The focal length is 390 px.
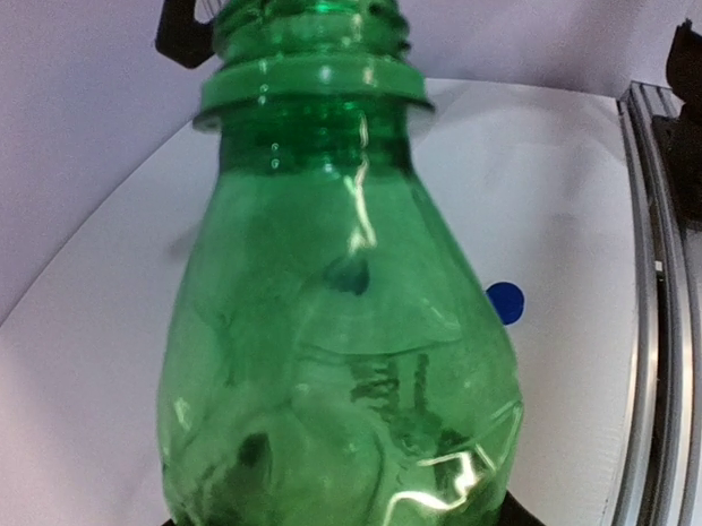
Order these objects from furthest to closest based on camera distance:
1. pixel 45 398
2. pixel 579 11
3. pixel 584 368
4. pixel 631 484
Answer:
pixel 579 11
pixel 45 398
pixel 584 368
pixel 631 484

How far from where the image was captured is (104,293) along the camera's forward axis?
1.242ft

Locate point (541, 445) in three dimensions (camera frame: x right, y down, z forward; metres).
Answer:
(0.114, 0.110, 0.195)

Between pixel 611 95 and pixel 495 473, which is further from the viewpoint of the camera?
pixel 611 95

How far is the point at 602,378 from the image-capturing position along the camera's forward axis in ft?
0.684

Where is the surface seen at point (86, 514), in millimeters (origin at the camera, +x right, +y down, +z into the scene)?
(-212, 203, 214)

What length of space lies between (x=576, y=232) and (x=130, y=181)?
2.016 feet

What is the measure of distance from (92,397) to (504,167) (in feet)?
1.505

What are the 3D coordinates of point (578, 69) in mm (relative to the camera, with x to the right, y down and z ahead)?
(327, -277, 440)

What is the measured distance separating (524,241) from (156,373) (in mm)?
329

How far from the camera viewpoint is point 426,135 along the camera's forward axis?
0.426 m

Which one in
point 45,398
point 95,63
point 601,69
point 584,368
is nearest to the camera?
point 584,368

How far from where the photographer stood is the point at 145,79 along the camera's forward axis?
0.547 metres

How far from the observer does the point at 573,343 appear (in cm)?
23.0

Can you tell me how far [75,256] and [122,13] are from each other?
1.316 feet

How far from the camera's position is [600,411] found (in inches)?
7.71

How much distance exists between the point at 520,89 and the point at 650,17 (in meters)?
0.228

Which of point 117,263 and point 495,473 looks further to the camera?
point 117,263

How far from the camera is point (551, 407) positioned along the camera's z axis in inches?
8.19

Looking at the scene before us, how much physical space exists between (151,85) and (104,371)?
0.497 meters

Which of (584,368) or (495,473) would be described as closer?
(495,473)

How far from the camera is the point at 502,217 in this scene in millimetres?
318

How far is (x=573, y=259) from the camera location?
272mm
